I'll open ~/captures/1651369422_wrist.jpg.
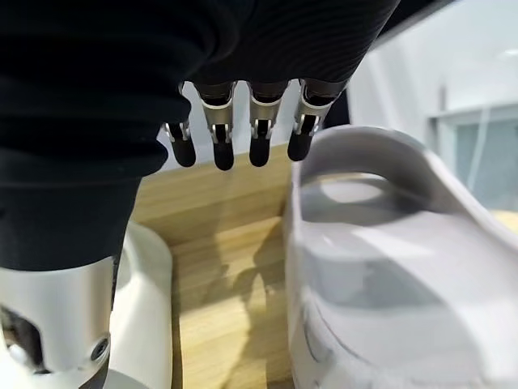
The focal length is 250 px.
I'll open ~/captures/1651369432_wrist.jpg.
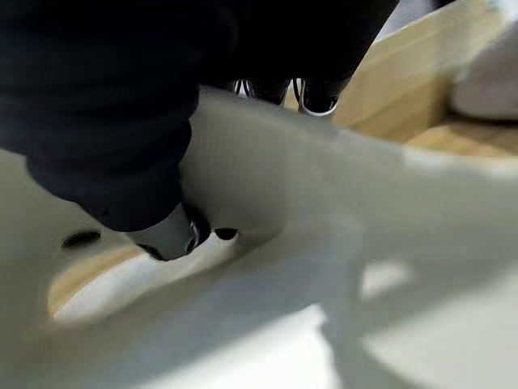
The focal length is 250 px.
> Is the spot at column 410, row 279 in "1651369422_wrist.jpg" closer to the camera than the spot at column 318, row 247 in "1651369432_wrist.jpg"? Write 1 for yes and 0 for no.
0
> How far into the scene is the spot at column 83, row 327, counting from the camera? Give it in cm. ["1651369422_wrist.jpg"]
6.9
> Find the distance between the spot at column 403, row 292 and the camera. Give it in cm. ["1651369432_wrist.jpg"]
10.5
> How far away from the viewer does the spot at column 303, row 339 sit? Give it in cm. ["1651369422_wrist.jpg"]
13.1
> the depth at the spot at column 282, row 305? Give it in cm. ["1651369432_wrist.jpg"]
10.4
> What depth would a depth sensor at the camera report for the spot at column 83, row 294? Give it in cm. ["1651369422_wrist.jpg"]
6.6
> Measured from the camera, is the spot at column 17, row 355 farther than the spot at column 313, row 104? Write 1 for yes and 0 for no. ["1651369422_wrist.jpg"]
0
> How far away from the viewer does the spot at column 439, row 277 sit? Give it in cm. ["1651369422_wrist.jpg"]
17.6
